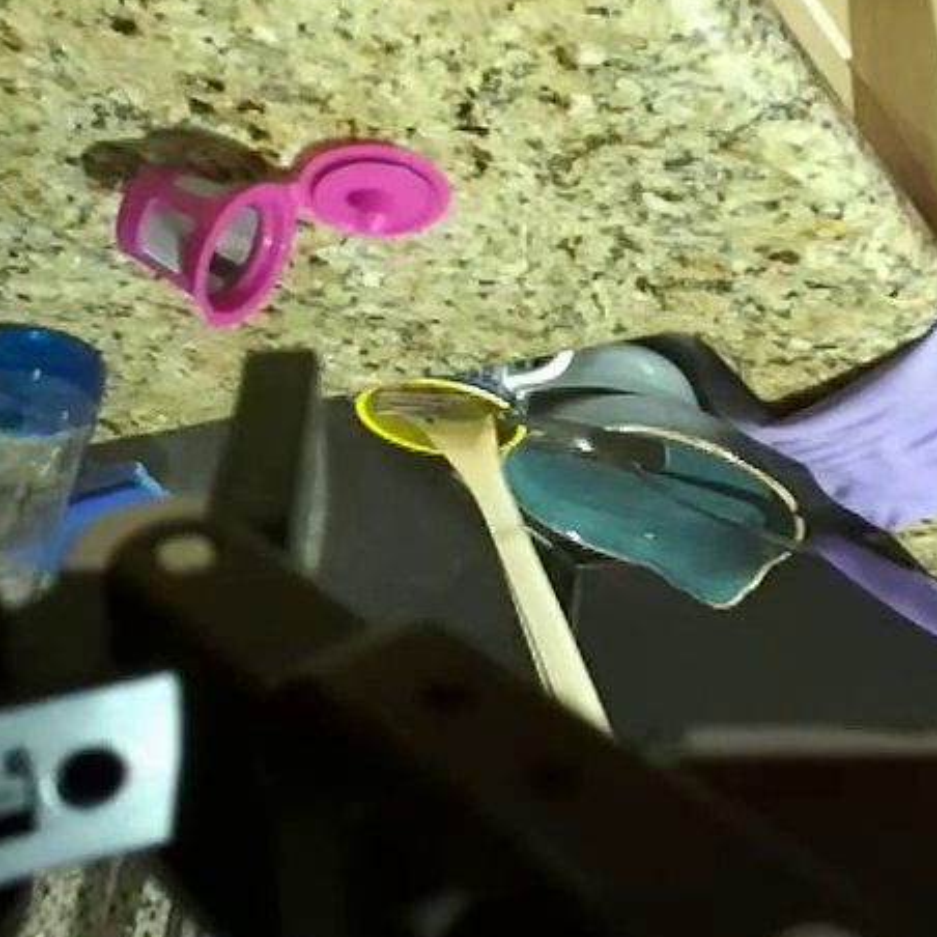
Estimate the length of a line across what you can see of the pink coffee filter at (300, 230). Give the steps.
Physical span ≈ 10.9 cm
Endpoints: (130, 256), (446, 208)
Apparent span = sqrt((446 - 130)^2 + (256 - 208)^2) = 320 px
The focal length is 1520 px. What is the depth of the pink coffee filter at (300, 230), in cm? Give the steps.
Distance from the camera = focal length * physical span / apparent span = 1520 * 10.9 / 320 = 51.8 cm
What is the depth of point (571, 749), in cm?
8.7
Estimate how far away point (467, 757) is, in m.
0.09
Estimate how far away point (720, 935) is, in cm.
7.1
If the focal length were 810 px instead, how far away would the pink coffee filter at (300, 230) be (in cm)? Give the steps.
Distance from the camera = focal length * physical span / apparent span = 810 * 10.9 / 320 = 27.6 cm
